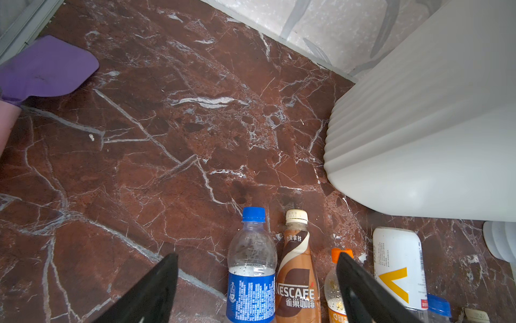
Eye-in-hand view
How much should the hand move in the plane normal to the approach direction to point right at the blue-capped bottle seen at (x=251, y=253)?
0.4 cm to the left, 9.4 cm down.
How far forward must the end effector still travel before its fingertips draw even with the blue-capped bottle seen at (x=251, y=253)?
7.9 cm.
